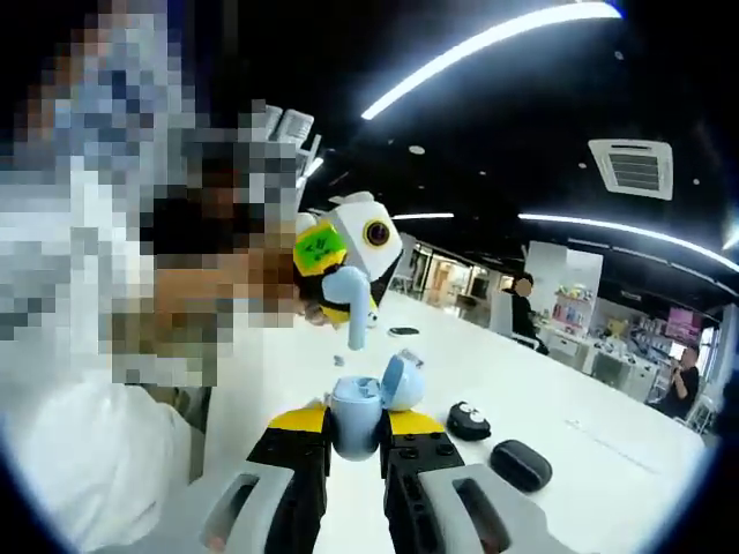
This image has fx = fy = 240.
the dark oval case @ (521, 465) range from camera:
17.7 centimetres.
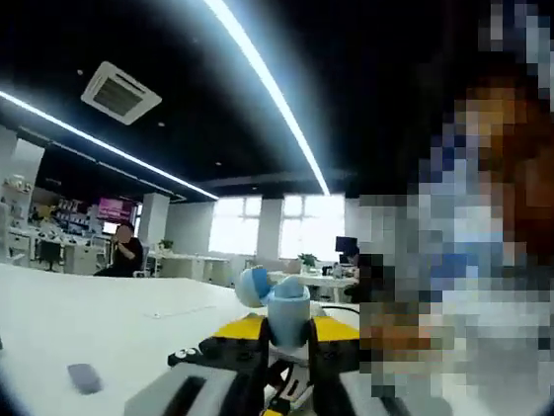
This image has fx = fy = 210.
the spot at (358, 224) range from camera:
486.9 centimetres.
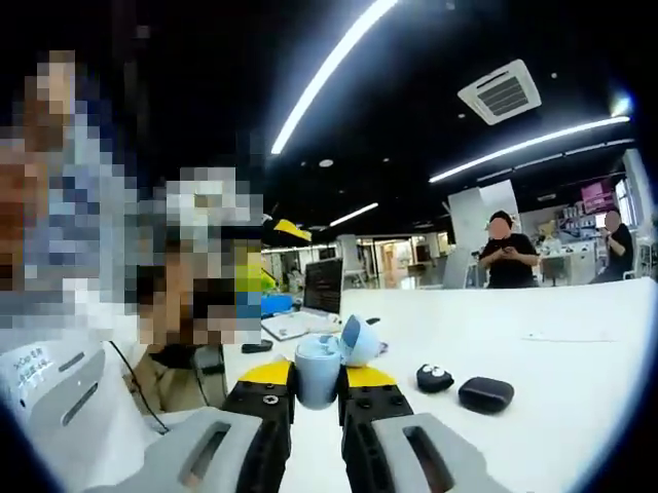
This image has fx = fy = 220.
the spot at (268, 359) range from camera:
52.9 centimetres.
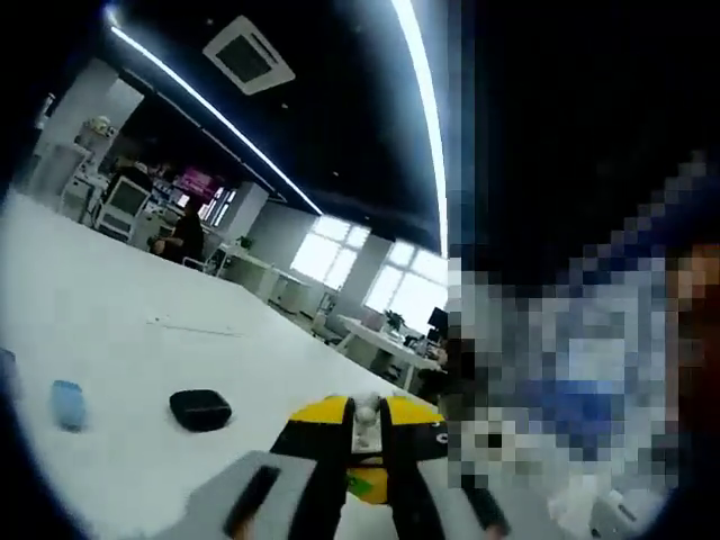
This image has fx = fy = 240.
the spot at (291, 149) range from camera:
331.8 centimetres.
